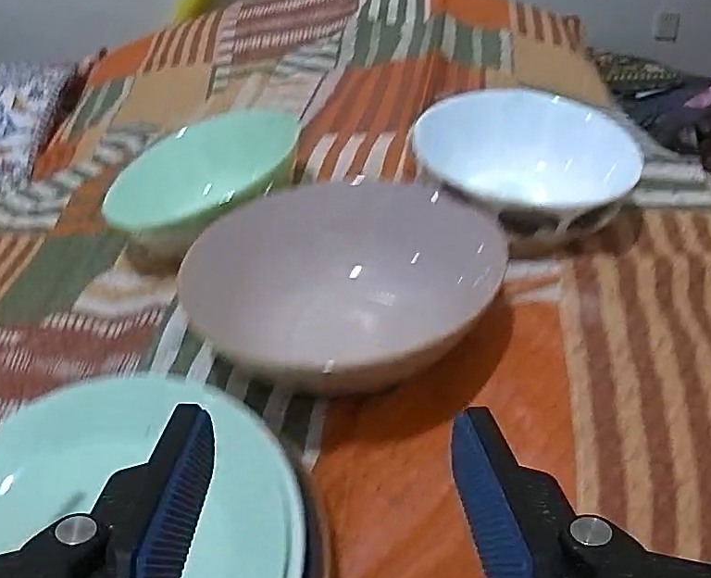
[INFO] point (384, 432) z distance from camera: 0.246m
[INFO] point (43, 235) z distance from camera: 0.448m
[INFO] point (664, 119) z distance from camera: 1.235m
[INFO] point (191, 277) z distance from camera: 0.271m
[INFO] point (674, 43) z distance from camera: 1.501m
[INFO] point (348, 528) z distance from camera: 0.214m
